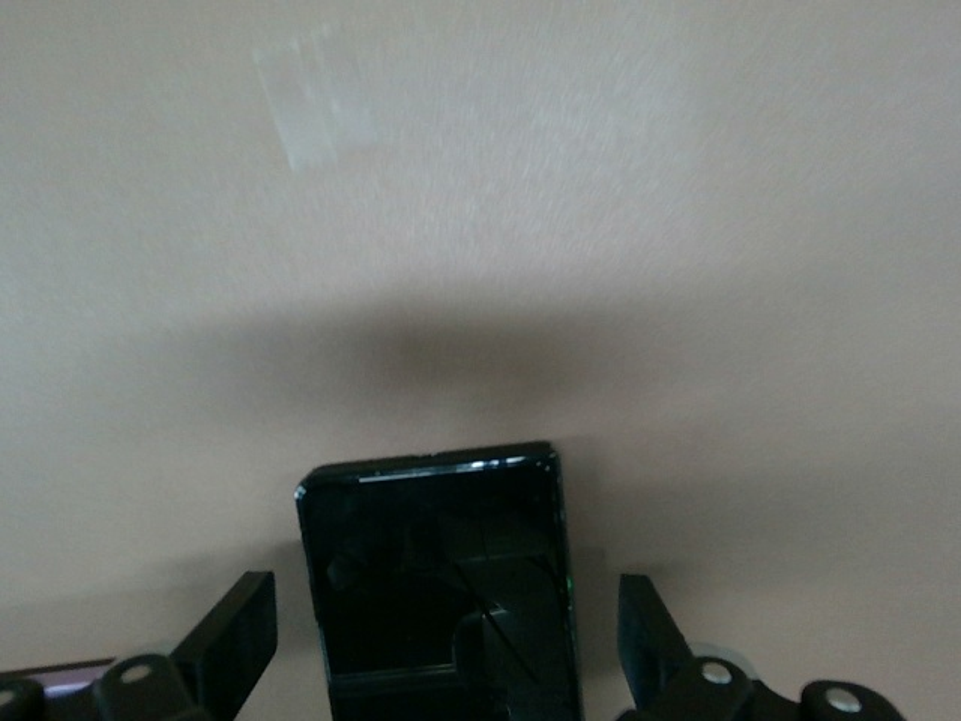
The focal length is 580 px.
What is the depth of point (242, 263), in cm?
15.4
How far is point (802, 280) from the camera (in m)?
0.154
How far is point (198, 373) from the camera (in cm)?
15.9
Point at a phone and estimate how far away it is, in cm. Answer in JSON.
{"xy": [439, 564], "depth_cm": 15.2}
